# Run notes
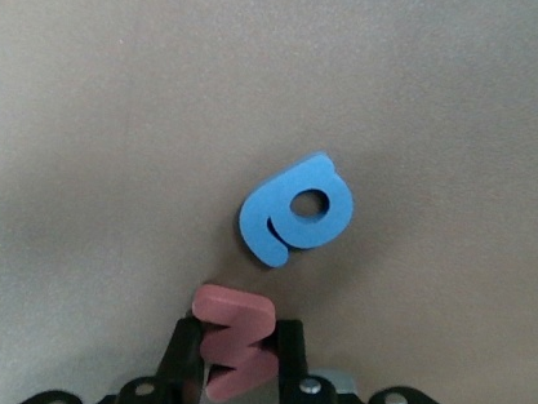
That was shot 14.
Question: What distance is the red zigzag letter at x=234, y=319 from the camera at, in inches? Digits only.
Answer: 5.9

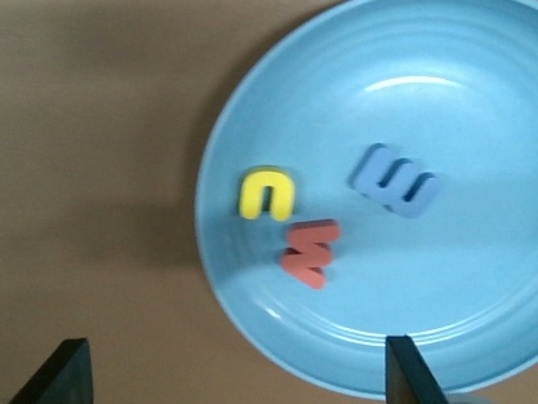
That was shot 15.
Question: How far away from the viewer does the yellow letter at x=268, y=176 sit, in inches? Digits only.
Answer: 8.9

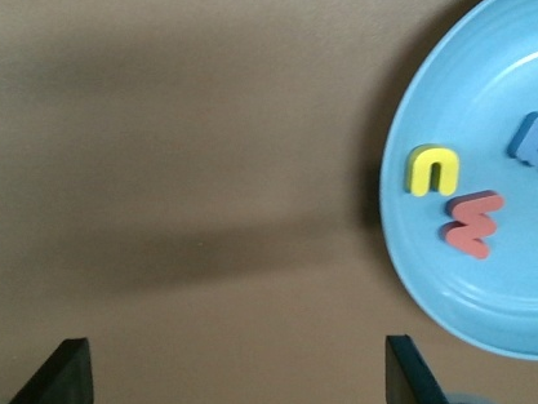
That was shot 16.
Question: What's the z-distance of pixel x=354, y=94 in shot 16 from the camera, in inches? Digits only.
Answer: 9.2

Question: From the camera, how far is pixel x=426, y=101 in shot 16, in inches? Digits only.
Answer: 8.9

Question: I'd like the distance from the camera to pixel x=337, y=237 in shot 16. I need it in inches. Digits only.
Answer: 10.2

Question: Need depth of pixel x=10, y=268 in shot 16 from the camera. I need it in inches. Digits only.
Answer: 10.2

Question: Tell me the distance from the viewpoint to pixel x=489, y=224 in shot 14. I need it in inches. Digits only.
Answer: 5.8

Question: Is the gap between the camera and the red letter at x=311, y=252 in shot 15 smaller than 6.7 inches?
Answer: No

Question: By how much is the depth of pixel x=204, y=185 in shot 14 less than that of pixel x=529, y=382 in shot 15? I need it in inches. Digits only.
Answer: 5.2

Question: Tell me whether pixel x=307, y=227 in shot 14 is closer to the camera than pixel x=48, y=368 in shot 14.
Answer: Yes

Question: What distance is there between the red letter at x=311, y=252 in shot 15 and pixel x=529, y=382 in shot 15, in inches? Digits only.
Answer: 5.9

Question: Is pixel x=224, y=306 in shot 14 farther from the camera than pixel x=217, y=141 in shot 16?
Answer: No

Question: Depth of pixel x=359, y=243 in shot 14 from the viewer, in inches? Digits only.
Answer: 6.0

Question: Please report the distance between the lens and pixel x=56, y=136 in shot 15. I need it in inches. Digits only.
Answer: 9.0

